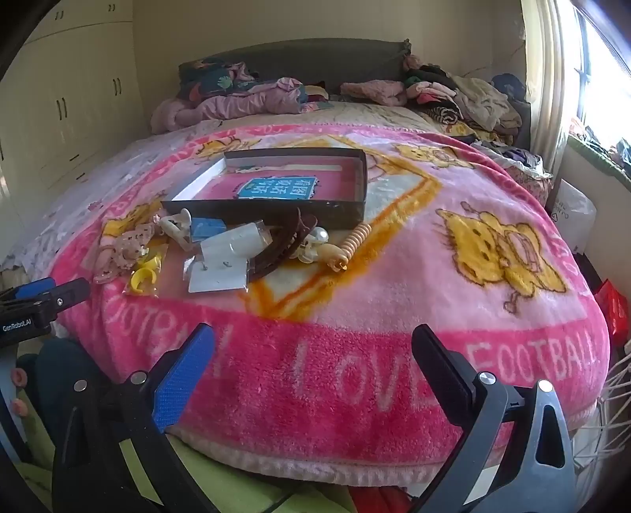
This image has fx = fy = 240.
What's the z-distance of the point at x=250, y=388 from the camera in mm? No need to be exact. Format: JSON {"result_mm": 169}
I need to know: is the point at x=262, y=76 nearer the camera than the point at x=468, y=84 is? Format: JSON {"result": false}
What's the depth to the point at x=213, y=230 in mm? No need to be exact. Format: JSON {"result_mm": 270}
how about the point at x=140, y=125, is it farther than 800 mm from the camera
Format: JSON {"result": true}
